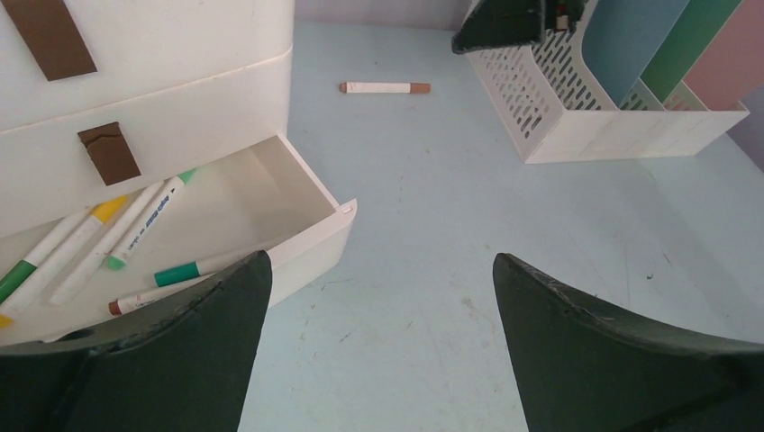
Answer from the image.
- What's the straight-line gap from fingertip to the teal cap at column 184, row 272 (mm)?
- Roughly 218 millimetres
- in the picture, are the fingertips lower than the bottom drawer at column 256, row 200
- Yes
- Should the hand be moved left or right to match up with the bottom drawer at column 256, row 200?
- Left
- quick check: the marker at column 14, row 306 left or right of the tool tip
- Left
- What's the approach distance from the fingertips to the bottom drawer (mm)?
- Roughly 163 millimetres
